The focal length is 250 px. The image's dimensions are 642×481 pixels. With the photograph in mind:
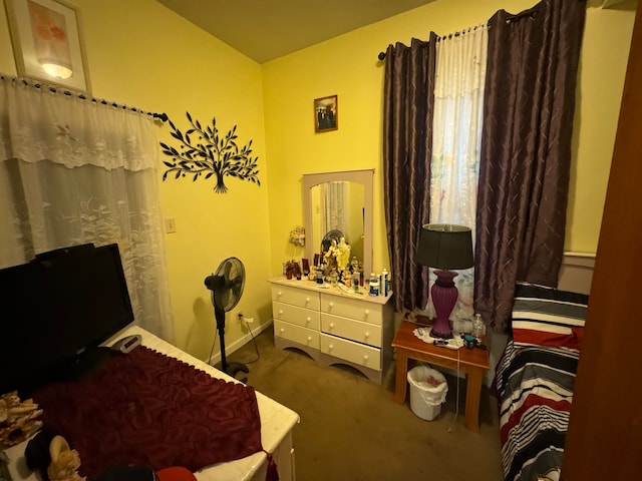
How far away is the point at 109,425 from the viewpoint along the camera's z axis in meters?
0.75

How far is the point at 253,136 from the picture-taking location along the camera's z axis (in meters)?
2.47

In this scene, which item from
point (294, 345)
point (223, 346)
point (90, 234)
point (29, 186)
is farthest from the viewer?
point (294, 345)

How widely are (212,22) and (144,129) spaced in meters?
1.03

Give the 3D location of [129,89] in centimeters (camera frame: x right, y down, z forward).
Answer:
(-120, -95, 158)

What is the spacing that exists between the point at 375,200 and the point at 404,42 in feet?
3.87

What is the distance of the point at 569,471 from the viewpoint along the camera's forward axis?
0.59 meters

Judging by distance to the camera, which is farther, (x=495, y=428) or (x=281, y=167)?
(x=281, y=167)

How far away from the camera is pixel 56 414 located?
785mm

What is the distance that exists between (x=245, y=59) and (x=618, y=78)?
8.67 ft

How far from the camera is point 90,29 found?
1393 millimetres

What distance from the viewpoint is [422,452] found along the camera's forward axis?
144cm

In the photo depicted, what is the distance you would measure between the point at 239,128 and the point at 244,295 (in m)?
1.59

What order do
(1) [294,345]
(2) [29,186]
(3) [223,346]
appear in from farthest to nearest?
(1) [294,345]
(3) [223,346]
(2) [29,186]

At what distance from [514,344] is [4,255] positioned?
2.66 m

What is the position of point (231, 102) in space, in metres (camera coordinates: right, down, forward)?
(-0.79, -1.22, 2.22)

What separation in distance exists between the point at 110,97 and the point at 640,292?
90.2 inches

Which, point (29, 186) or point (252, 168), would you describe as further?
point (252, 168)

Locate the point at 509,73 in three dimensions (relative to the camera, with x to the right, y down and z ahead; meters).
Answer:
(1.15, -1.02, 1.53)

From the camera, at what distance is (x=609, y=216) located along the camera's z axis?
0.50m

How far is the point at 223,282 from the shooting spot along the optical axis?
5.65 ft

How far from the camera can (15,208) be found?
3.84 ft

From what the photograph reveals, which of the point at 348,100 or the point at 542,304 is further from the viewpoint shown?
the point at 348,100
